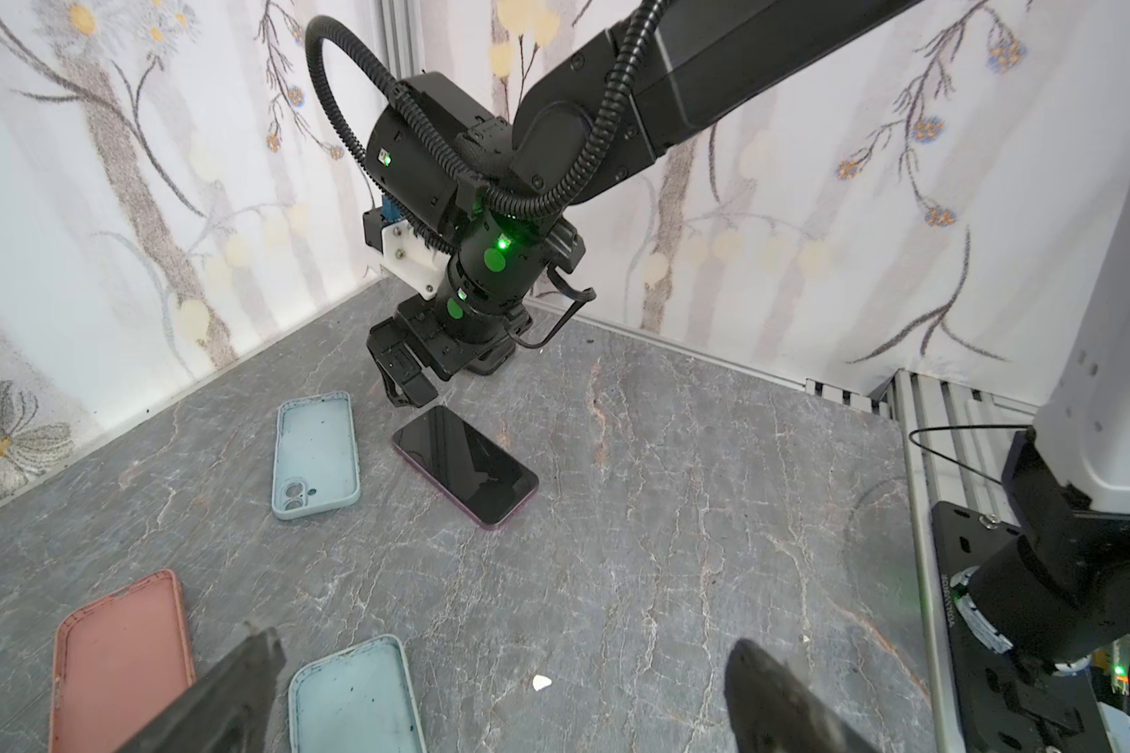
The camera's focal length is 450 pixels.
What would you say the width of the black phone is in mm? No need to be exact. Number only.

68

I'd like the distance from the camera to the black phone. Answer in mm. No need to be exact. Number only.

418

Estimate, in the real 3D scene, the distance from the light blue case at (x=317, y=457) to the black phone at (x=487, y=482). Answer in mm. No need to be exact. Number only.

171

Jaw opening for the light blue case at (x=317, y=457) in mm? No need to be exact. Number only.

80

